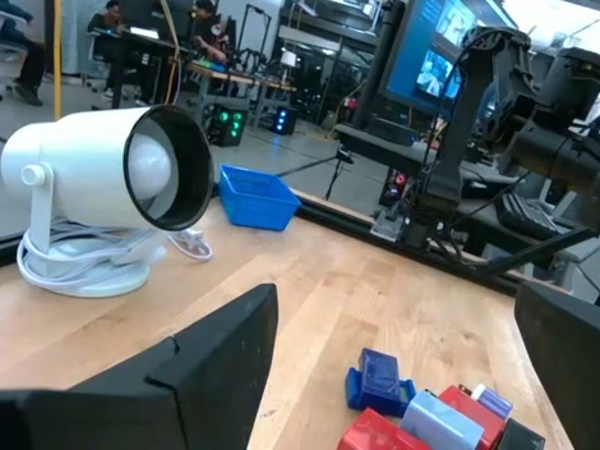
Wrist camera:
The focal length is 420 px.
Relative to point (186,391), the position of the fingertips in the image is higher.
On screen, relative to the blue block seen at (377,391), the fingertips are higher.
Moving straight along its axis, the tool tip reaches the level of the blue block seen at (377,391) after 17 centimetres.
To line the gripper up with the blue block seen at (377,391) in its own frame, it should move 1 centimetre right and 19 centimetres down.
